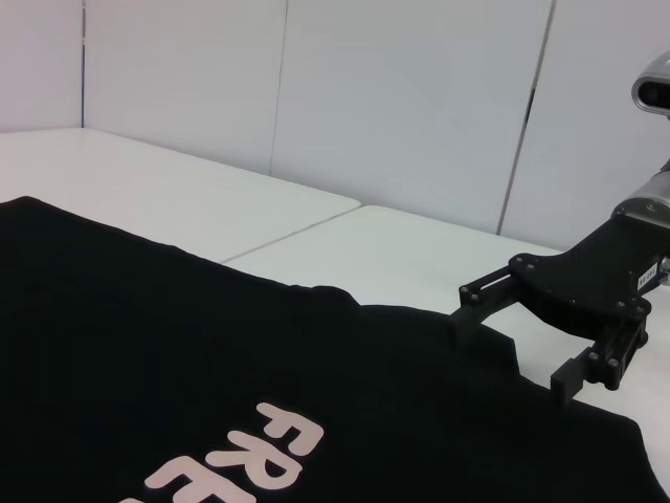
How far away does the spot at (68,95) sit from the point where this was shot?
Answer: That's 102.8 centimeters.
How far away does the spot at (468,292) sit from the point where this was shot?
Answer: That's 40.9 centimeters.
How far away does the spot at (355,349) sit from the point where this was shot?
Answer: That's 46.5 centimeters.
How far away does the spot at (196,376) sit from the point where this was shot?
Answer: That's 41.3 centimeters.
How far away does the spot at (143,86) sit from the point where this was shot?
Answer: That's 100.6 centimeters.
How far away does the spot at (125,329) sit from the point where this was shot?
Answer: That's 46.4 centimeters.
